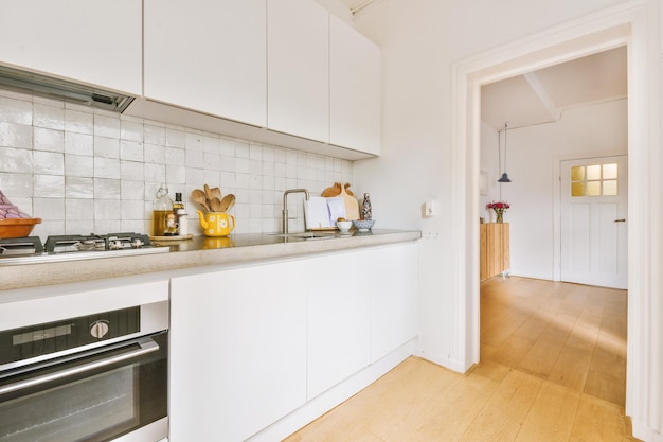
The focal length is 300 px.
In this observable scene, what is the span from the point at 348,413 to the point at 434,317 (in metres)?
0.87

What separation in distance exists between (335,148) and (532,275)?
457 centimetres

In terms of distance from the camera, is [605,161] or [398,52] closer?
[398,52]

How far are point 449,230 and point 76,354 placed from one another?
1899mm

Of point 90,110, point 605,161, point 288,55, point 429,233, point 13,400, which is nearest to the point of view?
point 13,400

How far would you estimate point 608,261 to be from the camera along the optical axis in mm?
4270

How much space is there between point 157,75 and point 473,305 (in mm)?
2196

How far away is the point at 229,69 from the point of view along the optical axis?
1.43 m

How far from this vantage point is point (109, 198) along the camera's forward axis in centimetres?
135

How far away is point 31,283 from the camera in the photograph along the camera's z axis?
2.41ft

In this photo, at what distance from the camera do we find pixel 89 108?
130 cm

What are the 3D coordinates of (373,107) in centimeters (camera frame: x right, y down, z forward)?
(32, -86, 225)

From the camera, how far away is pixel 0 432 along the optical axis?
0.75m

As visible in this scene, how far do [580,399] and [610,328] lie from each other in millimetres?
1560

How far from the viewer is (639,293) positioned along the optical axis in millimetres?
1378

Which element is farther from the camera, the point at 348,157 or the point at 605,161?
the point at 605,161

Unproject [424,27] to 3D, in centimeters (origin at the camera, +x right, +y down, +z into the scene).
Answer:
(65, -136, 208)

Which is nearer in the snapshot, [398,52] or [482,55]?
[482,55]

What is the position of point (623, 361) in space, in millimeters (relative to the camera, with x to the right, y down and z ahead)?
(2018, 974, 2059)

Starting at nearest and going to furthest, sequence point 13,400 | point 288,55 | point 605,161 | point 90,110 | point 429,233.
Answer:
point 13,400 < point 90,110 < point 288,55 < point 429,233 < point 605,161

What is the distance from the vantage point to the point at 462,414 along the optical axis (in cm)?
153

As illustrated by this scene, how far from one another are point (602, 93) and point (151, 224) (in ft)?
18.0

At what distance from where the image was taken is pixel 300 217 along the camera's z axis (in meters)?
2.18
